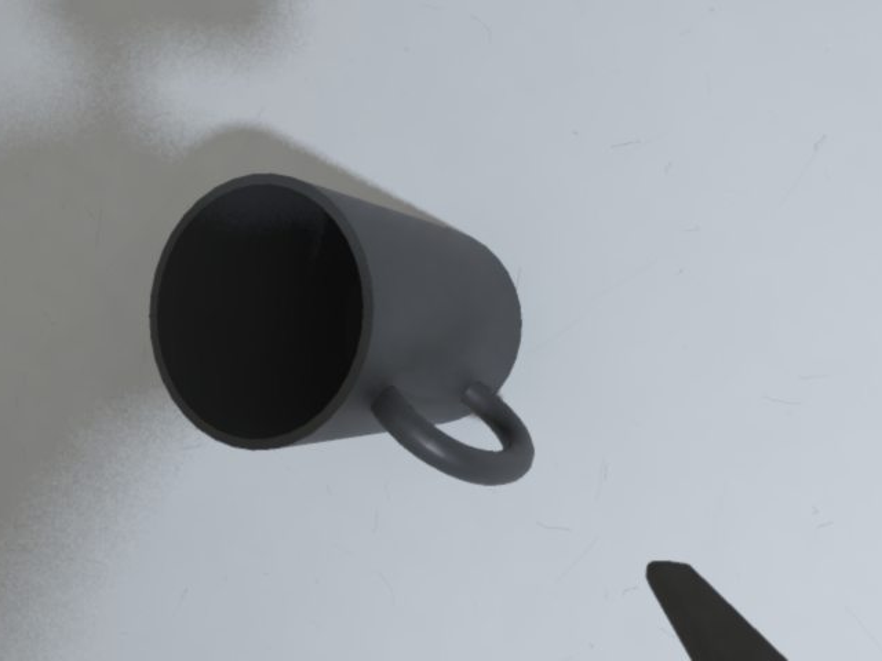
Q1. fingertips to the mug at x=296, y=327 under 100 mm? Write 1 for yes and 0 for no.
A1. 0

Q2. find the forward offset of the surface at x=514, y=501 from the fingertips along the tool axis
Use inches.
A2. About 6.8 in

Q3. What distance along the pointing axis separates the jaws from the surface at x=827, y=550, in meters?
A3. About 0.124 m

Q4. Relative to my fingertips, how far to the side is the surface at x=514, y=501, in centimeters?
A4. 6.7 cm to the right

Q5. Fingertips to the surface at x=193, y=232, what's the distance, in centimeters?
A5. About 15.0 cm

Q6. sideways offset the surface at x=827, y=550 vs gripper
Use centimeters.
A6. 15.2 cm to the right

